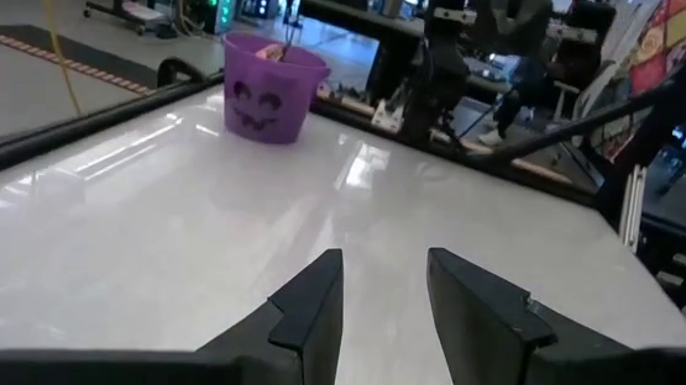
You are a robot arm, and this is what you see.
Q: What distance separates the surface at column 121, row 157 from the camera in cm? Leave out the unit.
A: 43.7
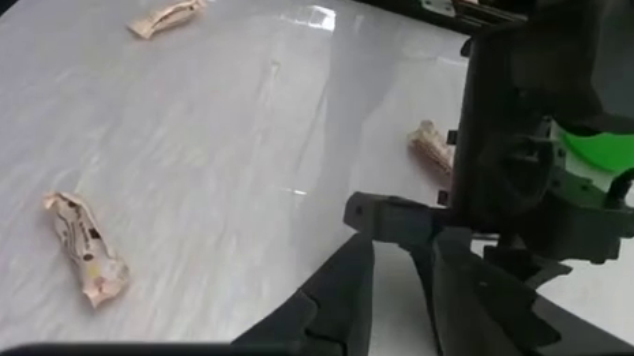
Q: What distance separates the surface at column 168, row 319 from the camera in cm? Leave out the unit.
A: 25.7
